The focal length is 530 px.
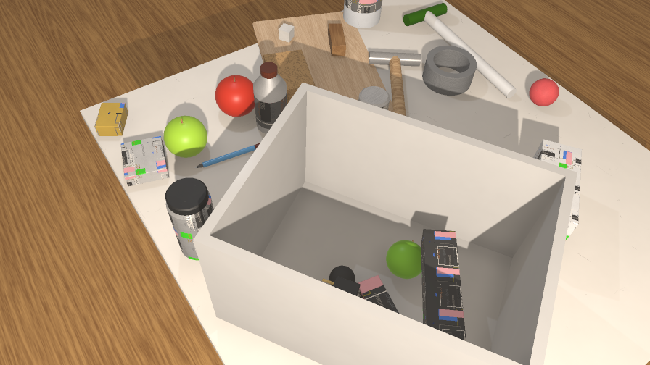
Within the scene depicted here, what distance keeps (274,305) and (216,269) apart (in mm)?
86

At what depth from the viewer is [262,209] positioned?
2.516 feet

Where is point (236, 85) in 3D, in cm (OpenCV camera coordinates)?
(-16.6, -18.1, 98.6)

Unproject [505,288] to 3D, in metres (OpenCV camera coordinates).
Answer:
(0.283, 0.167, 0.826)

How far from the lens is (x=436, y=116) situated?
41.80 inches

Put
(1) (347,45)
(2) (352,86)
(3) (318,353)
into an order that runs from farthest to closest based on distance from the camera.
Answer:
(1) (347,45) → (2) (352,86) → (3) (318,353)

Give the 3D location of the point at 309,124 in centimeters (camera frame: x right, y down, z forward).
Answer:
(-2.4, -9.1, 82.3)

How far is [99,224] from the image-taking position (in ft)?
5.66

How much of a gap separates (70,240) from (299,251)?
1.14 metres

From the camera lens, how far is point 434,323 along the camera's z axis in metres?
0.67

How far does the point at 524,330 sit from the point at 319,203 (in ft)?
1.35

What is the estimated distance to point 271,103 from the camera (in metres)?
0.95

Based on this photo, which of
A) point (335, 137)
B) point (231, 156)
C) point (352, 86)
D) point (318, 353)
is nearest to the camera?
point (318, 353)

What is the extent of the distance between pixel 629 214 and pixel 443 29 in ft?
1.83

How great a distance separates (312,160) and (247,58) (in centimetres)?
38.0

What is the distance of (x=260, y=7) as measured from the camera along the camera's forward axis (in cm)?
249.1

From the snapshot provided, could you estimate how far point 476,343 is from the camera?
2.531 feet

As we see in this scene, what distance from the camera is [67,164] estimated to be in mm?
1872

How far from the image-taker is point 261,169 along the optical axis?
2.309 ft

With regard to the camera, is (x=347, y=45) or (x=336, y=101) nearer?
(x=336, y=101)

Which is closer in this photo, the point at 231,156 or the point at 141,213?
the point at 141,213

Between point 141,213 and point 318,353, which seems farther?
point 141,213

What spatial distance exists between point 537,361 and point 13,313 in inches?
59.47
